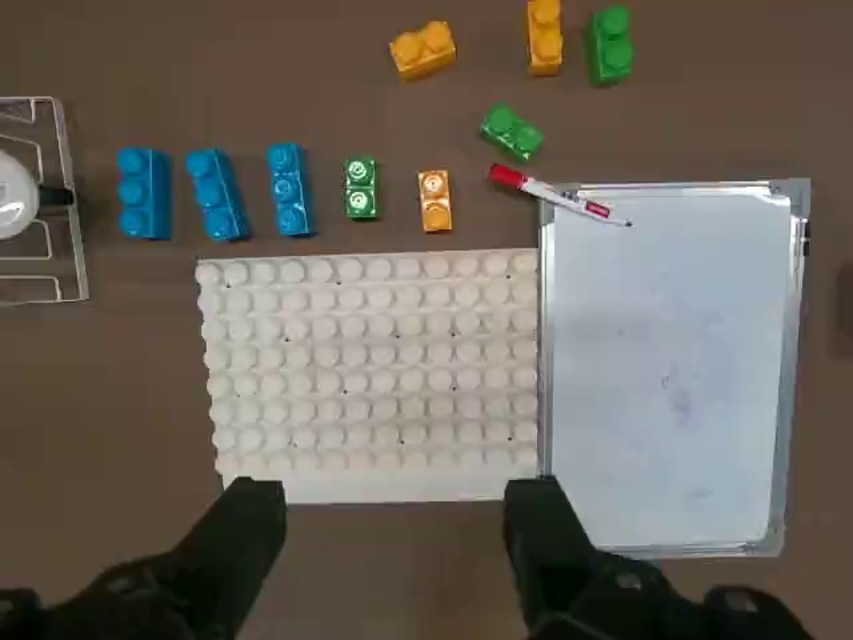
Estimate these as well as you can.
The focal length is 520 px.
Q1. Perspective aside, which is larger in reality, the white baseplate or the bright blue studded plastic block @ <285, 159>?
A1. The white baseplate.

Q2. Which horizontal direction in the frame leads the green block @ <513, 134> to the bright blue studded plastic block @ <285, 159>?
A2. Left.

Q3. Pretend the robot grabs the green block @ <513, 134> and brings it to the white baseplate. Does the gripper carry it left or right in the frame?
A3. Left.

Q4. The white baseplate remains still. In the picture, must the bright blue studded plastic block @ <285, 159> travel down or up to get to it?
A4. Down.

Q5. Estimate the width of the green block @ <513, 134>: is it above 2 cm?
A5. Yes.

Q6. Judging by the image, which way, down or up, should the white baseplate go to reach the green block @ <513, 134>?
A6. Up.

